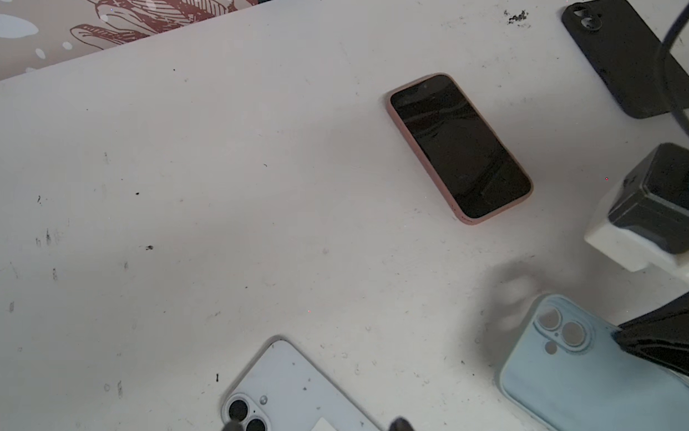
[request] Work out whether the spot at pixel (117,9) or the spot at pixel (282,186) is the more distant one.
[reply] the spot at pixel (117,9)
[request] Need depth of the spot at pixel (255,28) from the camera.
[reply] 17.3 inches
[request] The spot at pixel (286,1) to the spot at pixel (543,85), how far?
[reply] 12.0 inches
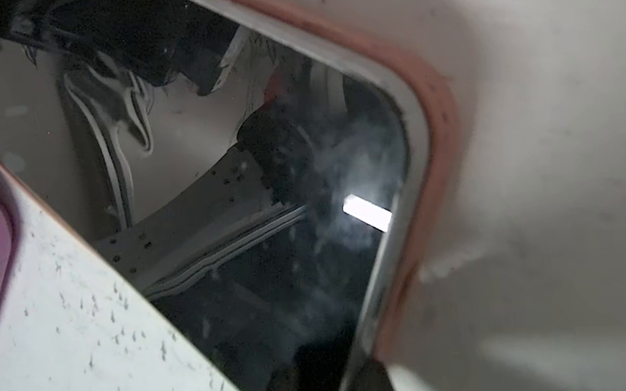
[request] Work out whether the spot at pixel (38,127) or the spot at pixel (518,144) is the more distant one.
[reply] the spot at pixel (38,127)
[request] Need depth of the spot at pixel (509,1) from the camera.
[reply] 2.9 inches
[request] The spot at pixel (38,127) to the spot at pixel (618,92), how far?
[reply] 5.4 inches
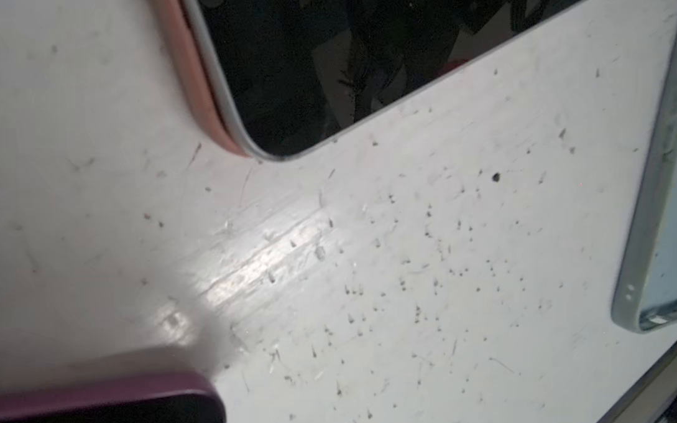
[request] Work out whether the spot at pixel (73,28) or the spot at pixel (576,143) is the more distant one.
[reply] the spot at pixel (576,143)
[request] Need depth of the spot at pixel (676,58) from the camera.
[reply] 8.2 inches
[request] The spot at pixel (153,162) to the spot at pixel (579,181), how far?
[reply] 6.6 inches
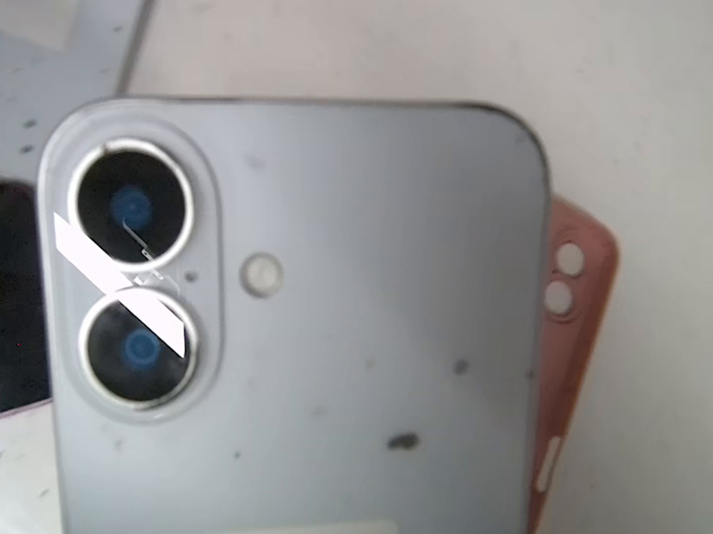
[request] Work out whether the spot at pixel (476,13) or the spot at pixel (471,137) is the more distant one.
[reply] the spot at pixel (476,13)
[request] Need depth of the spot at pixel (122,46) from the camera.
[reply] 7.4 inches
[request] The spot at pixel (301,103) to the spot at pixel (614,488), how far?
[reply] 9.1 inches
